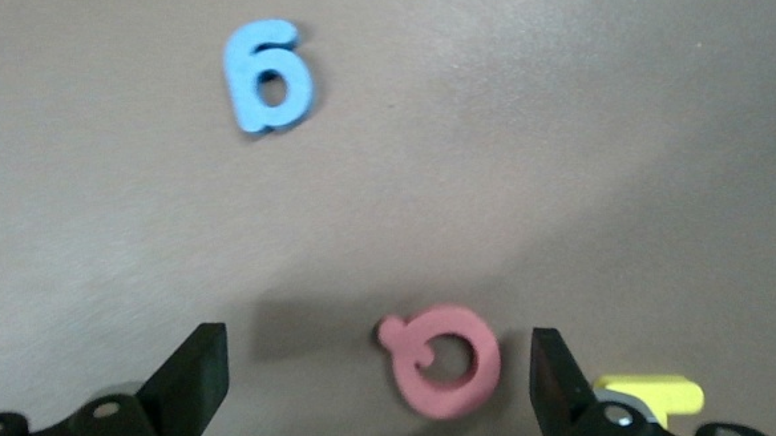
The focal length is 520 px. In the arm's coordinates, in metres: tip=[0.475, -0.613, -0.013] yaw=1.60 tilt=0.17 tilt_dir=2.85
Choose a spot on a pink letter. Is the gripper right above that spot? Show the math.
Pink letter: pixel (444, 359)
Going straight down, the gripper lands at: (379, 353)
Offset right in the image ≈ 0.020 m
Offset up in the image ≈ -0.002 m
Image right, in the arm's axes = (cos(yaw), sin(yaw)) = (cos(1.60), sin(1.60)) = (-0.029, 1.000)
Image up, in the arm's axes = (-sin(yaw), cos(yaw)) = (-1.000, -0.029)
Move = offset right · image right + offset up · image up = 0.020 · (-0.029, 1.000) + (-0.002) · (-1.000, -0.029) = (0.001, 0.020) m
New position = tip + move = (0.475, -0.613) + (0.001, 0.020) = (0.476, -0.593) m
Distance to move = √(0.001² + 0.020²) = 0.02002 m
Lined up (within 0.02 m)? 0.02002 ≥ 0.02, so no
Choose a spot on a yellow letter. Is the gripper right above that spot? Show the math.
Yellow letter: pixel (654, 396)
Going straight down, the gripper lands at: (379, 353)
Offset right in the image ≈ 0.082 m
Offset up in the image ≈ -0.012 m
Image right, in the arm's axes = (cos(yaw), sin(yaw)) = (cos(1.60), sin(1.60)) = (-0.029, 1.000)
Image up, in the arm's axes = (-sin(yaw), cos(yaw)) = (-1.000, -0.029)
Move = offset right · image right + offset up · image up = 0.082 · (-0.029, 1.000) + (-0.012) · (-1.000, -0.029) = (0.010, 0.082) m
New position = tip + move = (0.475, -0.613) + (0.010, 0.082) = (0.485, -0.531) m
Distance to move = √(0.010² + 0.082²) = 0.083 m
Lined up (within 0.02 m)? 0.083 ≥ 0.02, so no
